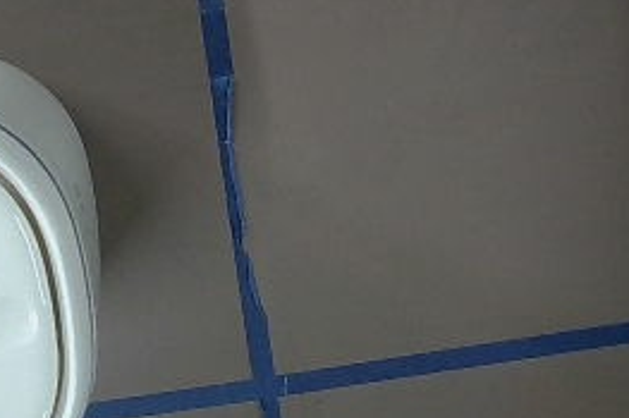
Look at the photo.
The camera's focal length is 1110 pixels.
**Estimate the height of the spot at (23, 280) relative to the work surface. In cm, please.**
13.5 cm

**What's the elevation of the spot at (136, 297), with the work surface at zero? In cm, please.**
0.0 cm

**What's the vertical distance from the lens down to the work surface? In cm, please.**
43.1 cm

